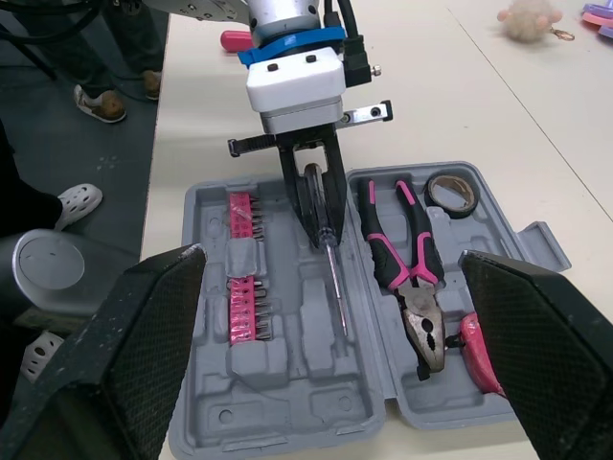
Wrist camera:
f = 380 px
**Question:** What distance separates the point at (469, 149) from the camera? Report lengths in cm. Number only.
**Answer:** 35.7

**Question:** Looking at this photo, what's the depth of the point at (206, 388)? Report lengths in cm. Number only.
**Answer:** 22.7

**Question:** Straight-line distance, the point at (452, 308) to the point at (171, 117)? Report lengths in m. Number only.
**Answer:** 0.326

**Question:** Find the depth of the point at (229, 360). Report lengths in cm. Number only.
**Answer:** 23.1

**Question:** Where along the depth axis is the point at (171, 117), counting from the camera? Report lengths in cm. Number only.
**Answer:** 39.1

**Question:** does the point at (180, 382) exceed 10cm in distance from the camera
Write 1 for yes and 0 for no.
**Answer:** 0

